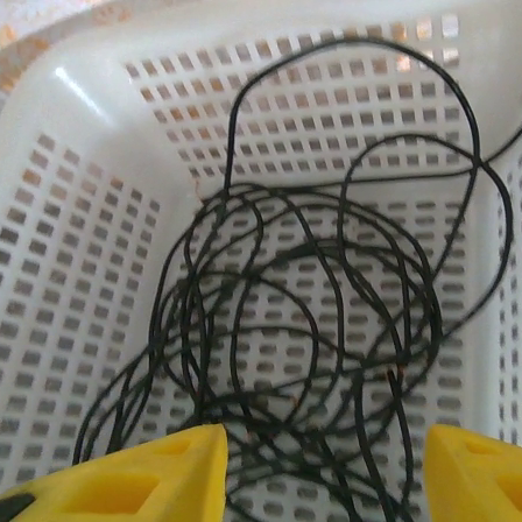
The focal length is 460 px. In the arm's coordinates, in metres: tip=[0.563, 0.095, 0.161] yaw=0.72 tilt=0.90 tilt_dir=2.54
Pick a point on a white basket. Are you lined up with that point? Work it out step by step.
White basket: at (78, 200)
Going straight down, the gripper lands at: (408, 459)
Offset right in the image ≈ -0.154 m
Offset up in the image ≈ 0.126 m
Image right, in the arm's axes = (cos(yaw), sin(yaw)) = (cos(0.72), sin(0.72)) = (0.752, 0.659)
Image up, in the arm's axes = (-sin(yaw), cos(yaw)) = (-0.659, 0.752)
Move = offset right * image right + offset up * image up = -0.154 * (0.752, 0.659) + 0.126 * (-0.659, 0.752) = (-0.199, -0.007) m
New position = tip + move = (0.563, 0.095) + (-0.199, -0.007) = (0.364, 0.088) m
Length of the move = sqrt((-0.199)^2 + (-0.007)^2) = 0.199 m
Lined up (within 0.02 m)? 0.199 >= 0.02, so no
